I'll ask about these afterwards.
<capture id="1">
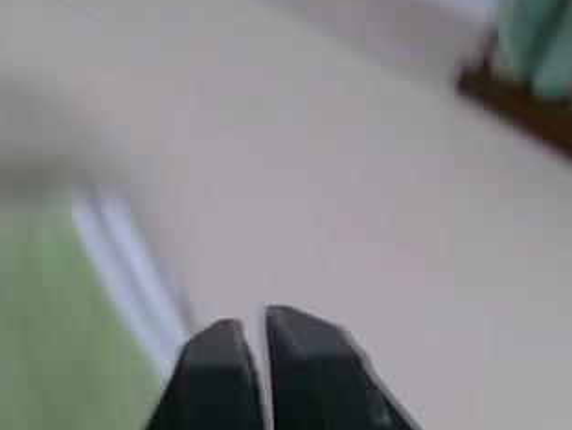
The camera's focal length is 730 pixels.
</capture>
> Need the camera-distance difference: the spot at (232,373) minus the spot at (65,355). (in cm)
-15.6 centimetres
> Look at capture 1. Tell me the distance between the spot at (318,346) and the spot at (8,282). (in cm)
20.2 centimetres
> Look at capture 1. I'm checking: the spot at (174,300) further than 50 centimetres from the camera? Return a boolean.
false
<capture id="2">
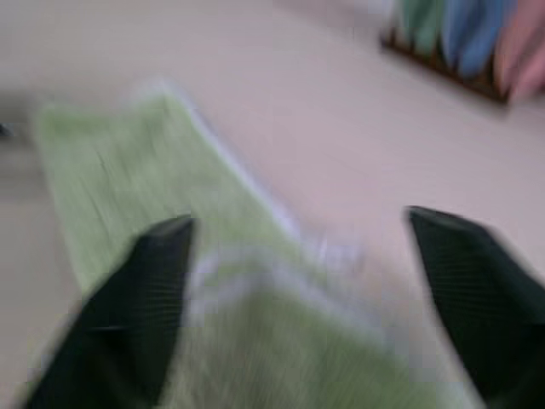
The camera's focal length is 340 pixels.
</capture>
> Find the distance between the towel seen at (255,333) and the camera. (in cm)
14.8 centimetres
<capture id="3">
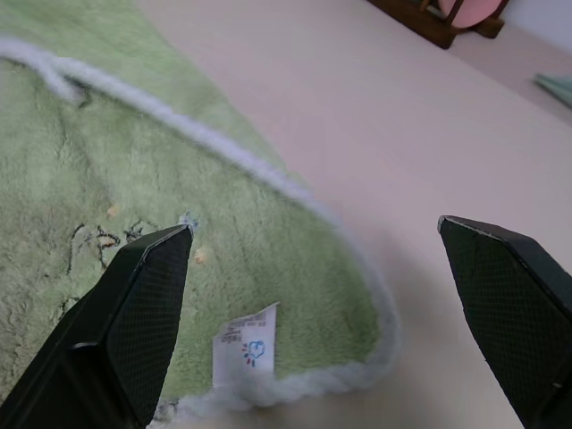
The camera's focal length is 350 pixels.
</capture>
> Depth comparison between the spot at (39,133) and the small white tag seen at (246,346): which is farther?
the spot at (39,133)
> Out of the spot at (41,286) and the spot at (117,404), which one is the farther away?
the spot at (41,286)
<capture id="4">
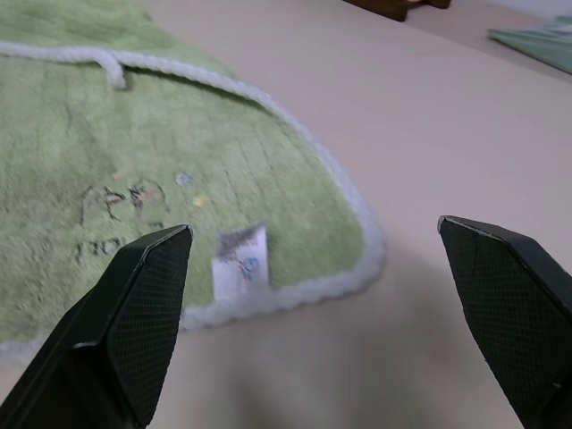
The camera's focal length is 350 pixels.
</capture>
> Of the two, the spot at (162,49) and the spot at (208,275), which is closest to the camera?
the spot at (208,275)
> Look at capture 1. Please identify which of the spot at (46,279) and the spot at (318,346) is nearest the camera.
the spot at (318,346)
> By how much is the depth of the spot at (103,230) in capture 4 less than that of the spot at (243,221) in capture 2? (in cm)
3.8 centimetres
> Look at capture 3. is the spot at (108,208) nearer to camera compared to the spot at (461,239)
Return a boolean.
false
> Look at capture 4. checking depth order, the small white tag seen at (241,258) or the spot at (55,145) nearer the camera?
the small white tag seen at (241,258)
